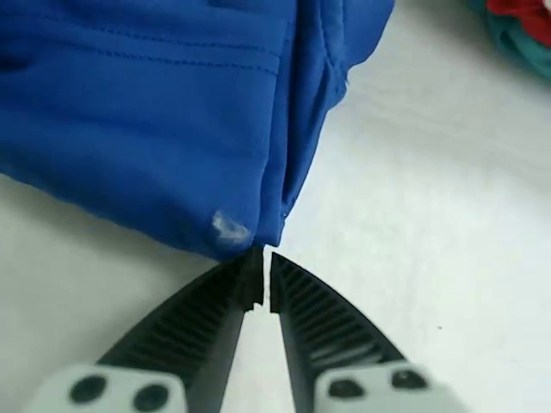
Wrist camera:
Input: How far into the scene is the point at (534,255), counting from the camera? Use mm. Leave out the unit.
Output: 165
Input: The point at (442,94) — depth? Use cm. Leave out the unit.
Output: 17
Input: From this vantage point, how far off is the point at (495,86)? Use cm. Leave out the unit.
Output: 17
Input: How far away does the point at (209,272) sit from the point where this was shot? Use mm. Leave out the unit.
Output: 118
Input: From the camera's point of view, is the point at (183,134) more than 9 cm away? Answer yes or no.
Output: Yes.
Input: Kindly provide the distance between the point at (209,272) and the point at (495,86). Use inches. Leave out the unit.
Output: 6
